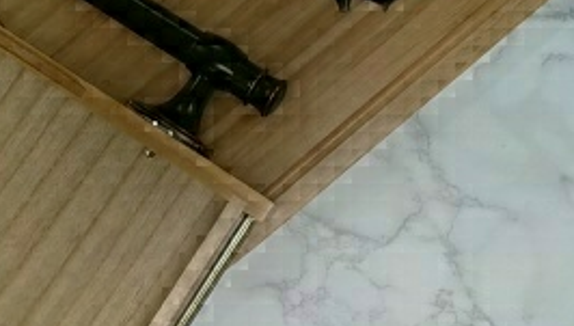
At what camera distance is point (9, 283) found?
1.375 feet

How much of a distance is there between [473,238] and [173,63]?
0.725 feet

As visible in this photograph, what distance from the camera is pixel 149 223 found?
0.419 m

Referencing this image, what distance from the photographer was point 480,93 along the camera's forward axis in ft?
1.431

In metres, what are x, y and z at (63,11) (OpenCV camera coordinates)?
(-0.150, -0.102, 0.435)

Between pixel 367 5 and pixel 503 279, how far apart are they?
0.191m

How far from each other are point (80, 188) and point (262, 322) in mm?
144

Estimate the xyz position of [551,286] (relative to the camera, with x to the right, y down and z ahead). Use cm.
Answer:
(16.1, 7.5, 42.8)

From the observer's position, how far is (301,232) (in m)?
0.434

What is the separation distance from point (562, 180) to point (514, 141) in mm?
37

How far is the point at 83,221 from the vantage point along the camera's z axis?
0.421 meters

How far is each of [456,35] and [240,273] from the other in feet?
0.672

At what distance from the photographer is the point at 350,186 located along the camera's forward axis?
43.5cm

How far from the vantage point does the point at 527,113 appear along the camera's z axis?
17.12 inches

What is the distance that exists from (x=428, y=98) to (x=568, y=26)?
0.101m

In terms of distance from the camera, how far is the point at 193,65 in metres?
0.369

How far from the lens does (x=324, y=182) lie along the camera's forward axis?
42.7 cm

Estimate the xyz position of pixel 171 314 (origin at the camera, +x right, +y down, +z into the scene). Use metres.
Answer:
(-0.058, 0.075, 0.333)
